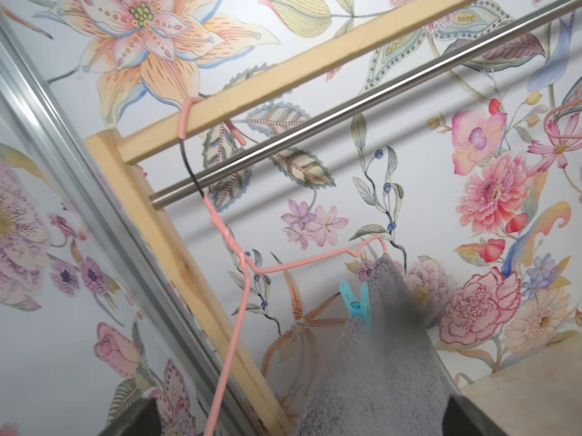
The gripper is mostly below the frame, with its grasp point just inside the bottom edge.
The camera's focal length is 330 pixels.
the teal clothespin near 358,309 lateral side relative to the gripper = Right.
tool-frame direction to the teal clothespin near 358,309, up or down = Down.
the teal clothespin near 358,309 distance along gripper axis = 19.0 cm.
